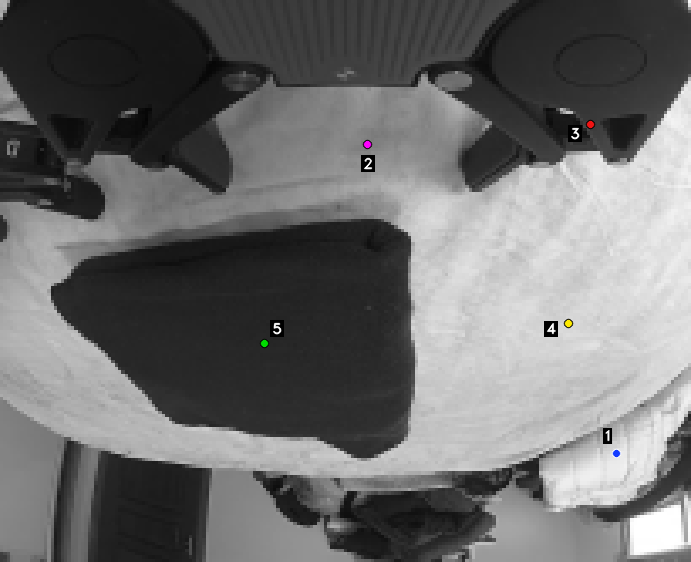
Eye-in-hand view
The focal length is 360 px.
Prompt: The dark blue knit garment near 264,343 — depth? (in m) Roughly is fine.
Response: Somewhere near 0.19 meters.

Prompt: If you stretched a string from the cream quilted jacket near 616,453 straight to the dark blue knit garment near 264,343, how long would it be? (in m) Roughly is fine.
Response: Roughly 0.61 meters.

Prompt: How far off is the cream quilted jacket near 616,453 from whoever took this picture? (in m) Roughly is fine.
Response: I'd say 0.43 meters.

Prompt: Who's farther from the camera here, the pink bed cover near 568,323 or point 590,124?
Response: The pink bed cover near 568,323 is further away.

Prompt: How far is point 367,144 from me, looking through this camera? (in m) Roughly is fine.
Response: Close to 0.13 meters.

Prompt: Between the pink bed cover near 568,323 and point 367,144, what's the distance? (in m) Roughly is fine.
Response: Just about 0.19 meters.

